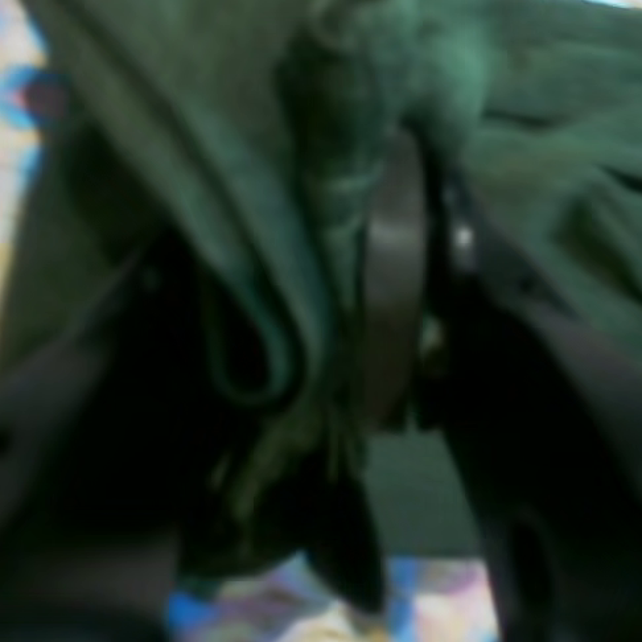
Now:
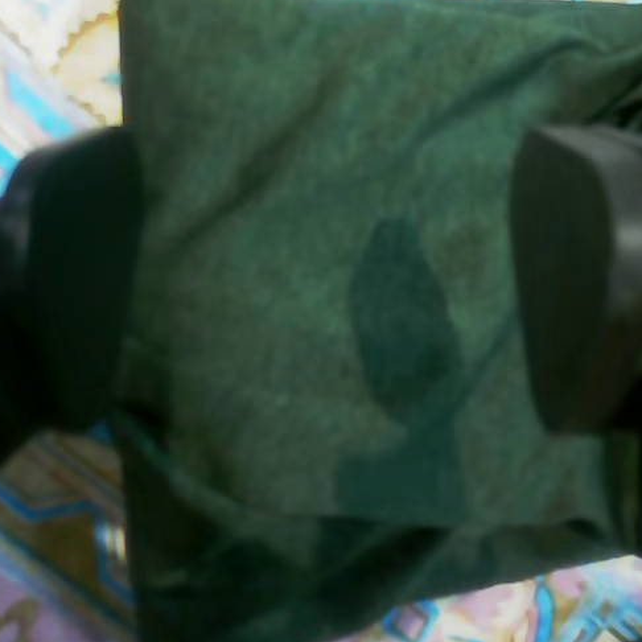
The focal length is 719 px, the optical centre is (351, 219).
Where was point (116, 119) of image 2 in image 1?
hidden
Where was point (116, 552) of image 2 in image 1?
hidden
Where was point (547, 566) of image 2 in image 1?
out of view
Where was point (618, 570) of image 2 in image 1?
out of view
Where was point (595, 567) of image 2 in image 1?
out of view
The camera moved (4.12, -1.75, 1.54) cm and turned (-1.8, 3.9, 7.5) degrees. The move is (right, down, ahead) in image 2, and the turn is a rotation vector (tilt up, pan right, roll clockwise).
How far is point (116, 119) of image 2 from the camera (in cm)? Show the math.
In image 1: hidden, so can't triangulate
Depth by eye ≈ 18.6 cm
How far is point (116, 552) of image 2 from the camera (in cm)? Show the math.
In image 1: hidden, so can't triangulate
Depth by eye ≈ 18.0 cm
